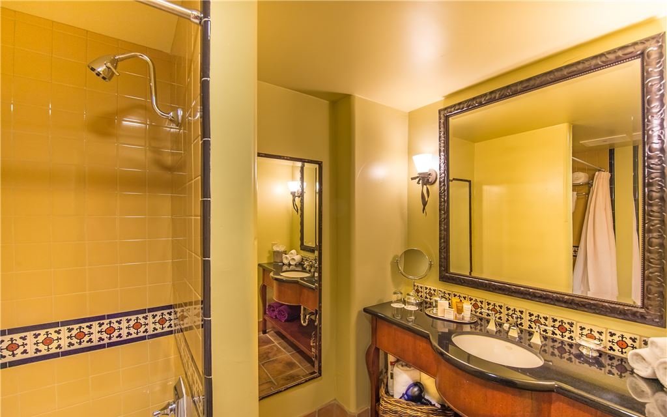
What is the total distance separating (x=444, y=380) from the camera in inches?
49.4

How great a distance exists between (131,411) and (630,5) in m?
2.86

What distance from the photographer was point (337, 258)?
6.41ft

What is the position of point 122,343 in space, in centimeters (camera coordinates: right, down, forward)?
(-105, 67, 130)

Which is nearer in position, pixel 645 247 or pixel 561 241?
pixel 645 247

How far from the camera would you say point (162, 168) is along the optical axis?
1415mm

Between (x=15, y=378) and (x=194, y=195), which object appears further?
(x=15, y=378)

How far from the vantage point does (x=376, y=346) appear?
1.76 meters

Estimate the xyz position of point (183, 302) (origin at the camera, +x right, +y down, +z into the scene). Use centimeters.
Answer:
(-63, 39, 109)

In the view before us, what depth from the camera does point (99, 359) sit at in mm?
1247

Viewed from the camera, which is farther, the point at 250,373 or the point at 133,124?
the point at 133,124

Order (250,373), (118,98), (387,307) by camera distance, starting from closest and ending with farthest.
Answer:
(250,373), (118,98), (387,307)

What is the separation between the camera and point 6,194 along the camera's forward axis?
1.09m

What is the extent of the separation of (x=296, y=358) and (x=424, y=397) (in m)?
0.86

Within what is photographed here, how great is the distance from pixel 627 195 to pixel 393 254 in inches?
50.6

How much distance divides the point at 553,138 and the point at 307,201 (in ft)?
4.82

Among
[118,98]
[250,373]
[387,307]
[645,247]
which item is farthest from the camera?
[387,307]

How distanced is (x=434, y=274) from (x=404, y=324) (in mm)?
534

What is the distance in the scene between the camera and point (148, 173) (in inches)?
54.3

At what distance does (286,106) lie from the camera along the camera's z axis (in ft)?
5.84

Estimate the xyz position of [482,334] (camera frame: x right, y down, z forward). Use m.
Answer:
(0.81, 0.69, 1.42)

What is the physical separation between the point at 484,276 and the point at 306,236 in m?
1.19

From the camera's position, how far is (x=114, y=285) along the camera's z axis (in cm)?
129
